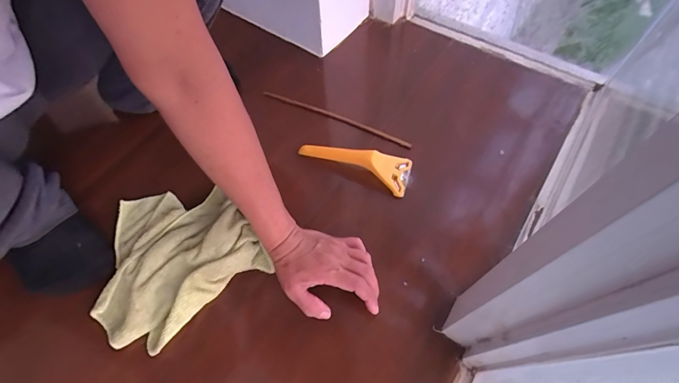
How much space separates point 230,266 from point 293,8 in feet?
1.376

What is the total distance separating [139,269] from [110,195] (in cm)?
18.1

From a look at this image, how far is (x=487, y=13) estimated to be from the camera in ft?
1.922

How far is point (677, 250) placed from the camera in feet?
0.421

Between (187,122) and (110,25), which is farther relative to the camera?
(187,122)

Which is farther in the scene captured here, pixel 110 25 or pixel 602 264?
pixel 110 25

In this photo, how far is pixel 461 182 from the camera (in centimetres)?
78.8

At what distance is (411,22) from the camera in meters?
0.669

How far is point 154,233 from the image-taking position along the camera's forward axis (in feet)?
1.397

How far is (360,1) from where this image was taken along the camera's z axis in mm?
642

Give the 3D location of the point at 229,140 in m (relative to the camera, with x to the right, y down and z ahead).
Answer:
(-0.107, -0.049, 0.331)

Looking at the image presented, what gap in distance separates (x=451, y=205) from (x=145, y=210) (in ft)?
2.001

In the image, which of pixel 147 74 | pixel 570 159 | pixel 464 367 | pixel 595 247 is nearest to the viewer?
pixel 595 247

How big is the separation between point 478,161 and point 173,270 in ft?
2.054

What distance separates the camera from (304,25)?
56.8 centimetres

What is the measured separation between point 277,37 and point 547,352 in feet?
2.040

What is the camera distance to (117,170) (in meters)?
0.539

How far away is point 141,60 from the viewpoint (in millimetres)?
274

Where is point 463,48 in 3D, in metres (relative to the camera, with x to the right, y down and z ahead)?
(0.230, -0.264, 0.633)

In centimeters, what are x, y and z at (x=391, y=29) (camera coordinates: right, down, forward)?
(10.2, -31.8, 67.3)

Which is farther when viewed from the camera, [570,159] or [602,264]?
[570,159]

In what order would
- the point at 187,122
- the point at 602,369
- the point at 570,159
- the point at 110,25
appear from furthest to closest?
the point at 570,159 > the point at 187,122 > the point at 110,25 > the point at 602,369

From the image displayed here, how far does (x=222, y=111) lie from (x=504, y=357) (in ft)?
1.079
